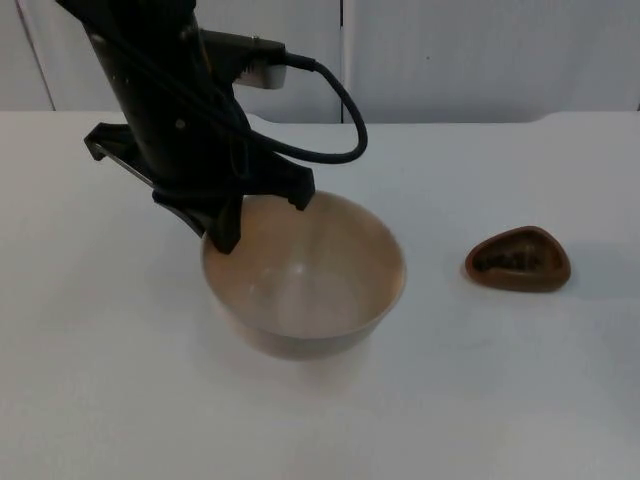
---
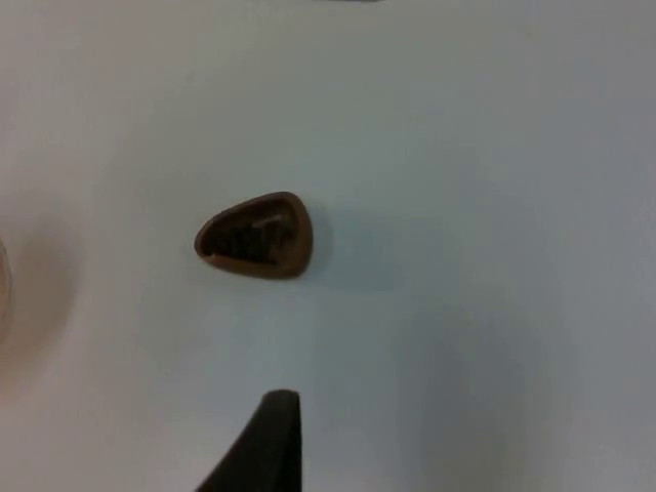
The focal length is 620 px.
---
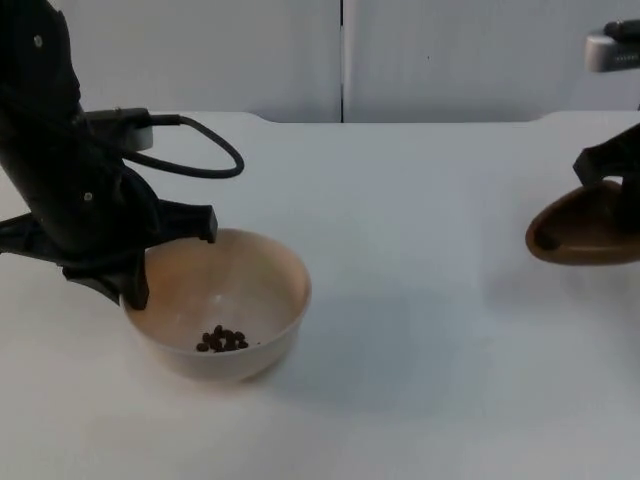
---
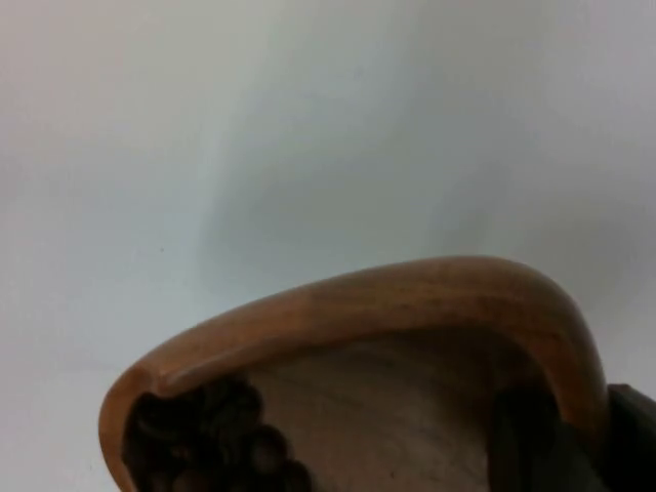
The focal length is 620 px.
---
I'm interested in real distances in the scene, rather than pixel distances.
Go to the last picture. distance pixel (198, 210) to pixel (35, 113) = 6.7 cm.
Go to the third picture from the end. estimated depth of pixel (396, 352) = 46.5 cm.
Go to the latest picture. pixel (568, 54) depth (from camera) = 21.9 cm.
